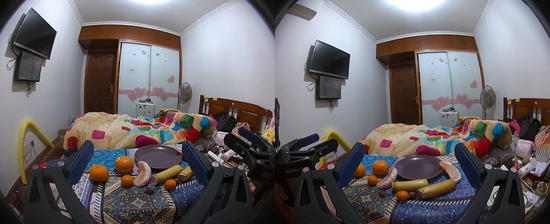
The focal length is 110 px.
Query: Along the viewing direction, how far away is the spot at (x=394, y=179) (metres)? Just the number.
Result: 0.294
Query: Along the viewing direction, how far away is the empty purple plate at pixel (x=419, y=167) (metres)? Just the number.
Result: 0.391
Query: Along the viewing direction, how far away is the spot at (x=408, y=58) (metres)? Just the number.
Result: 2.554
